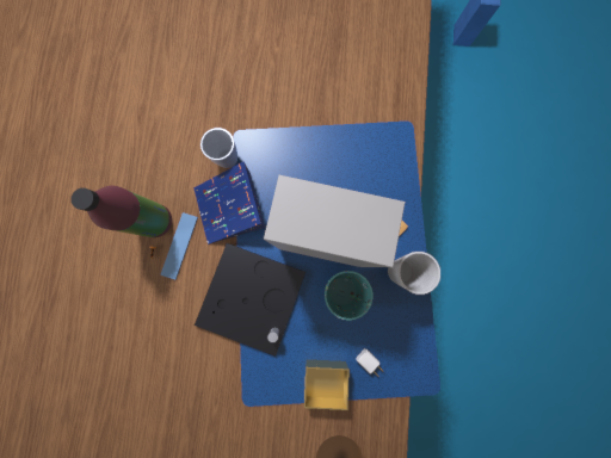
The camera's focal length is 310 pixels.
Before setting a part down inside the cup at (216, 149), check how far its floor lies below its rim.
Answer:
approximately 8 cm
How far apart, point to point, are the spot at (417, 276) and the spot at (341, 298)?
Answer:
approximately 15 cm
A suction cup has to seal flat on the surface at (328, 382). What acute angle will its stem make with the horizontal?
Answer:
approximately 90°
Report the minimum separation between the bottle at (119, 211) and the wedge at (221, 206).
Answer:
approximately 6 cm
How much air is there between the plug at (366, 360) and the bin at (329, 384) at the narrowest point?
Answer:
approximately 2 cm
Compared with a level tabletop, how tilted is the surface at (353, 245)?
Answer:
approximately 0°
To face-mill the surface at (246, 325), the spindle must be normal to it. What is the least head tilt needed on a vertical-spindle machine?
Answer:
approximately 0°
